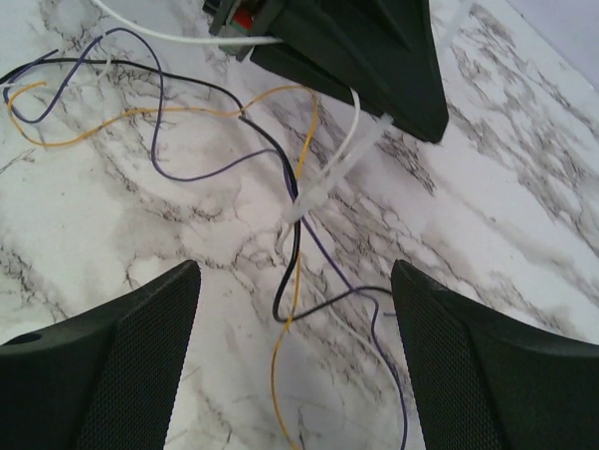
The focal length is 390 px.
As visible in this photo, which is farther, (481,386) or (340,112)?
(340,112)

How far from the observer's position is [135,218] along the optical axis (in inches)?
9.46

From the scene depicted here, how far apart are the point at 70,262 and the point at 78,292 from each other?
0.02 metres

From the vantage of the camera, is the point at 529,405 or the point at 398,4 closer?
the point at 529,405

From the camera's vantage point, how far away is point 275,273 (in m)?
0.25

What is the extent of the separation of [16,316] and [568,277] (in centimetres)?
38.5

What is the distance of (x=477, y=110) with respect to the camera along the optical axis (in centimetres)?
38.2

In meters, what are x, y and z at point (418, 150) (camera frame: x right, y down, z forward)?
(0.102, -0.064, 0.334)

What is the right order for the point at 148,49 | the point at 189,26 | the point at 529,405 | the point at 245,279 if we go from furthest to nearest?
the point at 189,26 > the point at 148,49 > the point at 245,279 > the point at 529,405

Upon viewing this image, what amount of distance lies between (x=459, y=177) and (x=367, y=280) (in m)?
0.14

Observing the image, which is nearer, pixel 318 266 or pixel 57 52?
pixel 318 266

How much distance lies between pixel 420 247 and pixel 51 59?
298mm

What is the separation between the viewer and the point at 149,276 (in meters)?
0.23

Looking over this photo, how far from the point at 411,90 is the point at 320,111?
186mm

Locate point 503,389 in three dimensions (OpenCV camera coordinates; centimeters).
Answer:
(3.7, 2.9, 6.9)

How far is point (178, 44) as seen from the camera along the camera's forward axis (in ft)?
1.03

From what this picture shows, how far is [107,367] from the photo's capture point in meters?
0.08

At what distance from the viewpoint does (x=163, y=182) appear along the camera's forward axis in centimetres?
25.6

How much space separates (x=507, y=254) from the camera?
30.9 cm

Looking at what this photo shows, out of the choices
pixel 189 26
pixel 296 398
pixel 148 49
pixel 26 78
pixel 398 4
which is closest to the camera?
pixel 398 4

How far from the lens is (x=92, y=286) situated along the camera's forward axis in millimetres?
216

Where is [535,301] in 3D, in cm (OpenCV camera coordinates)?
(18.1, 5.8, 29.5)

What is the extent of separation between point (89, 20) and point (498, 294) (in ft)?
1.24
